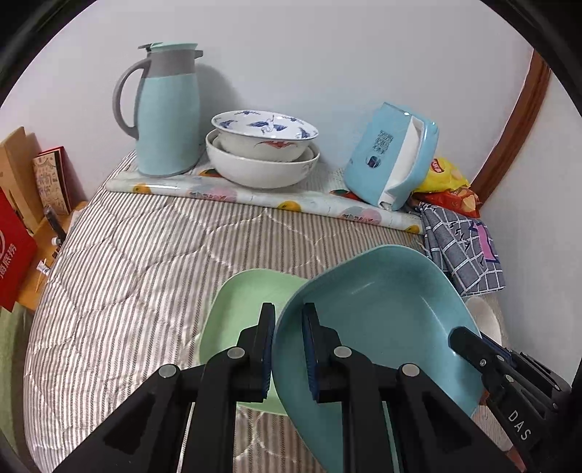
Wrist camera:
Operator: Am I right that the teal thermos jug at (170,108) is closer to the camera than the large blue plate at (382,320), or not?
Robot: no
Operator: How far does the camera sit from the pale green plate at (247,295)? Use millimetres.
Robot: It's roughly 237mm from the lens.
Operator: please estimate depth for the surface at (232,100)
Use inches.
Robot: Depth: 14.4in.
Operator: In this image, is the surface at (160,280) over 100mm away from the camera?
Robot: yes
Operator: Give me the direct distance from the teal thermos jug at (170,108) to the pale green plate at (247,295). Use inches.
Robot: approx 12.0in
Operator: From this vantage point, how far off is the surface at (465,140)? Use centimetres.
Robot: It's 41.9cm away.
